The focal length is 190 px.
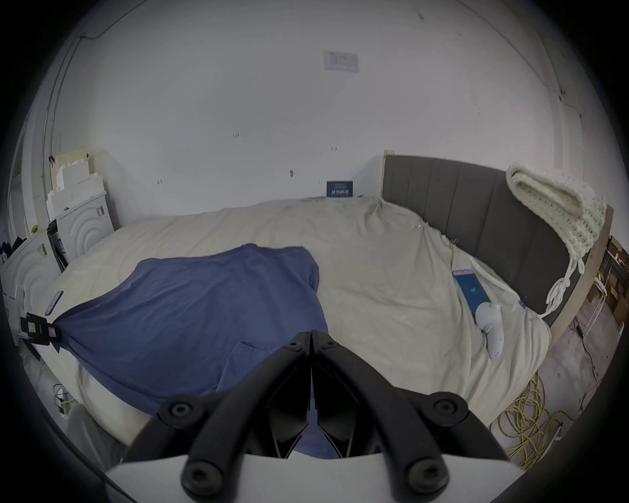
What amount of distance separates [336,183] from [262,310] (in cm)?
101.8

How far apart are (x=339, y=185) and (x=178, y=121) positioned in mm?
1204

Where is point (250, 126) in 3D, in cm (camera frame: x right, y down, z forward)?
(-39.2, -76.7, 92.9)

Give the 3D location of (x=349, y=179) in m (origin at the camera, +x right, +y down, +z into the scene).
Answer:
(0.227, -0.479, 1.155)

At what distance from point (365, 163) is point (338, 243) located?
0.809 metres

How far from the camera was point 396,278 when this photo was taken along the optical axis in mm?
420

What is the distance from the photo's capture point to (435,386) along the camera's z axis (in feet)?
0.629

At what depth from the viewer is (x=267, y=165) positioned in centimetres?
106.0

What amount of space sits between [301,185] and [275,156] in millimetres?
251

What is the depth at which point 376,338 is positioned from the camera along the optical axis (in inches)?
11.48

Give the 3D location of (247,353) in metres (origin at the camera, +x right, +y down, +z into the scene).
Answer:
(-0.112, 0.169, 0.269)

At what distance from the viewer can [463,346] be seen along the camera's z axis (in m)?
0.229

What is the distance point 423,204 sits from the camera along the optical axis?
68.5 cm

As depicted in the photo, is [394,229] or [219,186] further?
[219,186]

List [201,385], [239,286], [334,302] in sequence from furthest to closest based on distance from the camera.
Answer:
[239,286] > [334,302] > [201,385]

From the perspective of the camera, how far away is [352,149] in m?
1.064

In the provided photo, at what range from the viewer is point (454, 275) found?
0.390 metres

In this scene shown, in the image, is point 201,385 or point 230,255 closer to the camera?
point 201,385

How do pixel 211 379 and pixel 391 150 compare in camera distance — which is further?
pixel 391 150

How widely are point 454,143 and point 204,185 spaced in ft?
6.219

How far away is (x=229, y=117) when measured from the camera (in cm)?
87.6

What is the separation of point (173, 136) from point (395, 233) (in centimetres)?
144.8

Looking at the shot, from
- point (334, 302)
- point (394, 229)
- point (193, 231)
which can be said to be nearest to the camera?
point (334, 302)
